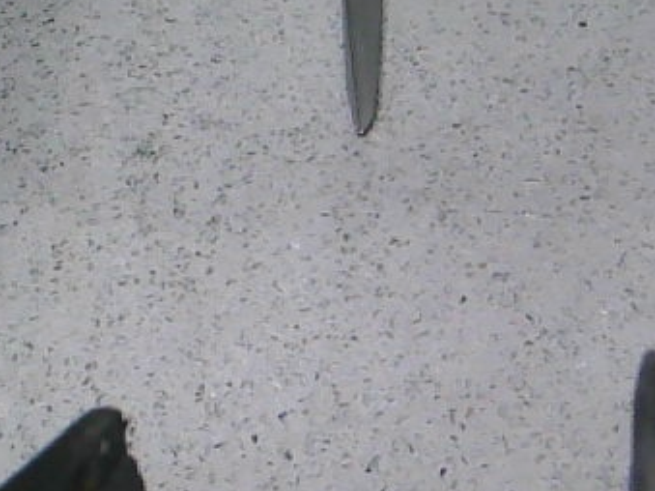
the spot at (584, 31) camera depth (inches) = 14
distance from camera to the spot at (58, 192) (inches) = 12
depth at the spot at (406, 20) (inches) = 14
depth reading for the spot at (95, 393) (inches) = 10
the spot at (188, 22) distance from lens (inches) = 14
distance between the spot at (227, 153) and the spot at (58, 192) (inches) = 2
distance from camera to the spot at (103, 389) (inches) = 11
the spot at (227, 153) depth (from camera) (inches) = 12
